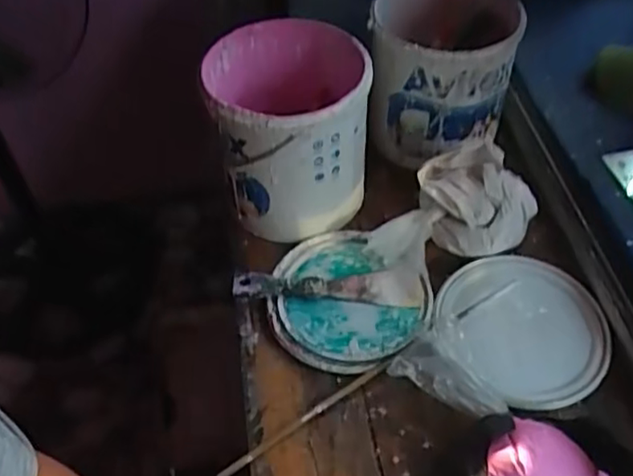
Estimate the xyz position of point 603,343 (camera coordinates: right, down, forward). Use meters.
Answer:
(0.307, 0.113, 0.673)

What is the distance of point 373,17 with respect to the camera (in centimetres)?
83.6

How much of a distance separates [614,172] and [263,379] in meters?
0.50

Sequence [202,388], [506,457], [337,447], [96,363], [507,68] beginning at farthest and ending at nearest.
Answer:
[96,363], [202,388], [507,68], [337,447], [506,457]

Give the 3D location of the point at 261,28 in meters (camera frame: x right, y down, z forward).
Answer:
(-0.065, -0.247, 0.744)

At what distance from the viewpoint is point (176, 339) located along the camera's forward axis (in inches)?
57.11

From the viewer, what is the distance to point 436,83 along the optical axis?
753 millimetres

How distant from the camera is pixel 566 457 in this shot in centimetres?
52.4

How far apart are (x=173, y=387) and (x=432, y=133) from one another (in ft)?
2.95

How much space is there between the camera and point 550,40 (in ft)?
3.17

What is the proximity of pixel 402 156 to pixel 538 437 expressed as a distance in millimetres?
425

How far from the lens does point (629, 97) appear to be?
87.6 centimetres

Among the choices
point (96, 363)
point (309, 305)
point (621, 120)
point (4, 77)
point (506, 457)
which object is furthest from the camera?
point (96, 363)

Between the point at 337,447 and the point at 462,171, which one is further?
the point at 462,171

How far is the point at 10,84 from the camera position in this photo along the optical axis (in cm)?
114.1

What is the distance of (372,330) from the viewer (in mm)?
663

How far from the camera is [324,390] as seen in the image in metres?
0.64

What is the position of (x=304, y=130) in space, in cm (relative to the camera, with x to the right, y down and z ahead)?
(-1.2, -10.9, 64.1)

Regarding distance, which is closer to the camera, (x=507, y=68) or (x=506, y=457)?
(x=506, y=457)

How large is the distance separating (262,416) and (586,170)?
48.5 centimetres

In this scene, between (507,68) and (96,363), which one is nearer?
(507,68)

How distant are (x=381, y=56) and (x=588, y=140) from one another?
0.989 feet

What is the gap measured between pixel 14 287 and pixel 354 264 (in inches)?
50.31
